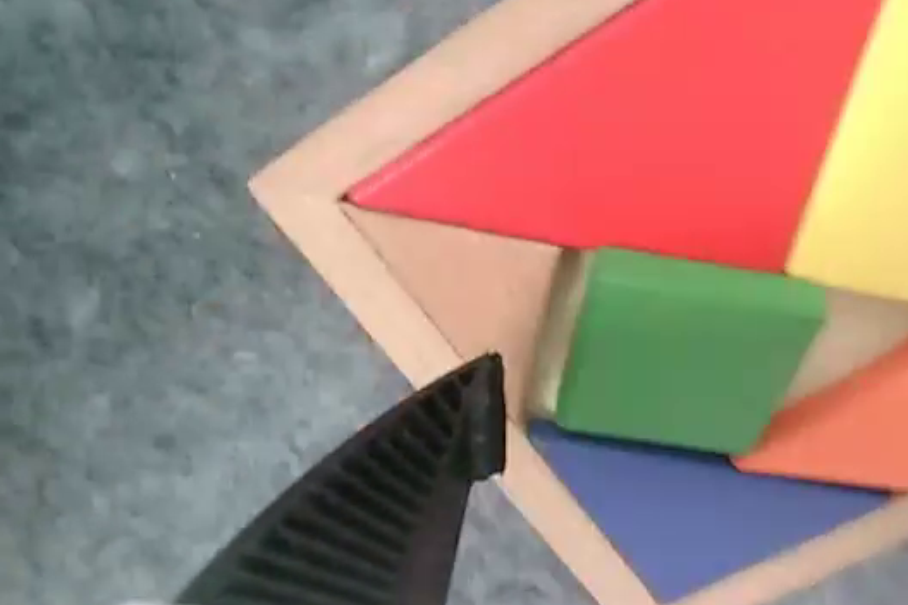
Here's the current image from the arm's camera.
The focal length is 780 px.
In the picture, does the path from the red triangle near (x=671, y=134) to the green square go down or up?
down
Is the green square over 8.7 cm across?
no
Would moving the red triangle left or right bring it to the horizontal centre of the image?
left
